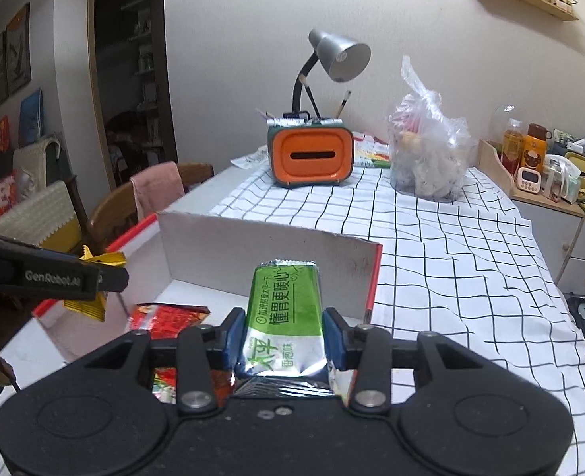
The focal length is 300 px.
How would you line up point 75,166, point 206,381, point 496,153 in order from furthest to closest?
point 75,166 > point 496,153 > point 206,381

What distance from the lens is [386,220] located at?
1.757ft

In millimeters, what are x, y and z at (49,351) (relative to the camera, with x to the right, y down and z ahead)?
(-313, 145, 265)

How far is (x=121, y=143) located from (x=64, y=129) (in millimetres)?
1642

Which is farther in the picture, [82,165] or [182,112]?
[82,165]

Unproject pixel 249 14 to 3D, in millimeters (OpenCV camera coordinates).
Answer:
(-152, -822, 854)

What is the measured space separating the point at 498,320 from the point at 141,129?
3641mm

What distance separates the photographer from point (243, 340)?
120 millimetres

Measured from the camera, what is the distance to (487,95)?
0.750 meters

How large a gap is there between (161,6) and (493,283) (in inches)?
120.12

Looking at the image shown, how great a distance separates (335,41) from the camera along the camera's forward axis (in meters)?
0.628

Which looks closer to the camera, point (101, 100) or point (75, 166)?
point (75, 166)

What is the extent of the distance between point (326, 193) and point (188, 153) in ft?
2.775

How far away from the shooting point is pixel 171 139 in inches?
99.43

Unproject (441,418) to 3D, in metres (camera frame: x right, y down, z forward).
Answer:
(0.030, 0.036, 0.046)

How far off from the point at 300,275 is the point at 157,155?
324.3cm

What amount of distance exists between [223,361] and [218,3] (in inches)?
48.77

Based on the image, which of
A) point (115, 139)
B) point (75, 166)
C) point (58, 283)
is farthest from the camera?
point (115, 139)

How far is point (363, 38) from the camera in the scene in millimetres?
805

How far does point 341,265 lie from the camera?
0.985ft

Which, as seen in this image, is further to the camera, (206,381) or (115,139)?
(115,139)

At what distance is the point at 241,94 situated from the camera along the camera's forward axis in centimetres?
102.5

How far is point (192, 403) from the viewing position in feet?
0.175
